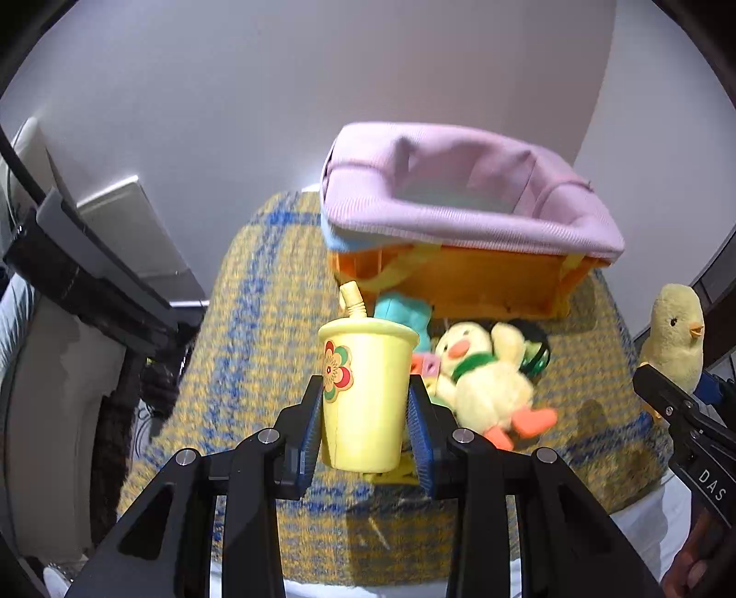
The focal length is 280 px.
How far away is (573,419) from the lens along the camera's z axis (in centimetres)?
23.4

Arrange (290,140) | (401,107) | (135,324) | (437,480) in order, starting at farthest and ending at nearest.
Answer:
(135,324) → (290,140) → (401,107) → (437,480)

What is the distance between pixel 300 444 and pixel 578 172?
630 mm

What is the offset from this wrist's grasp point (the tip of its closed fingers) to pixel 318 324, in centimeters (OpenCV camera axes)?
(-4.9, -2.2, 17.2)

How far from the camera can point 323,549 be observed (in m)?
0.177

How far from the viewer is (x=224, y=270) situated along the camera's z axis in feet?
1.147

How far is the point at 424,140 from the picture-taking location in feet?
0.879

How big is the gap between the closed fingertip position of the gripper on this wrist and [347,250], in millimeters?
116

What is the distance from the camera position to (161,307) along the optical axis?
0.592 m

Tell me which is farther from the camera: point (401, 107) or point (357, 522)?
point (401, 107)

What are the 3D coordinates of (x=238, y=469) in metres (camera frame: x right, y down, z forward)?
(-0.032, 0.040, 0.059)

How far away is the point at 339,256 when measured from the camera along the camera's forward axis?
0.912 ft

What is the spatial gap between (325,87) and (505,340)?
0.423 meters

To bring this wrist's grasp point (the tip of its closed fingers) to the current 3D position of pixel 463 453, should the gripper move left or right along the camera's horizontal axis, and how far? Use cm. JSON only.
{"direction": "right", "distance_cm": 2.7}

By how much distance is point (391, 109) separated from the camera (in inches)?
14.17

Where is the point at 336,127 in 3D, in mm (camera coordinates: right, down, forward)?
(-47, -303, 388)

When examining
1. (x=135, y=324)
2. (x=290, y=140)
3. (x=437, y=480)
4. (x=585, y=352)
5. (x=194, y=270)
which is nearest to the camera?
(x=437, y=480)

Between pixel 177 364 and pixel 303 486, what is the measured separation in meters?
0.817

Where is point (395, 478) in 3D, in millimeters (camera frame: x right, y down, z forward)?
(27, 143, 214)

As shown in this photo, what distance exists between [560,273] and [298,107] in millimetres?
430

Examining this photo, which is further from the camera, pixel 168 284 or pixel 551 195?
pixel 168 284

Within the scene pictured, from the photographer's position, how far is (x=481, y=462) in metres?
0.061

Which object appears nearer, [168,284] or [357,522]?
[357,522]

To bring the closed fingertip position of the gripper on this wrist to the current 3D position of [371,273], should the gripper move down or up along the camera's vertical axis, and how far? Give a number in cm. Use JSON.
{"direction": "up", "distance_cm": 7.0}

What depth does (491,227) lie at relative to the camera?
186 mm

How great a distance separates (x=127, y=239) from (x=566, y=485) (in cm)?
87.6

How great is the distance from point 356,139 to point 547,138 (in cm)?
38.7
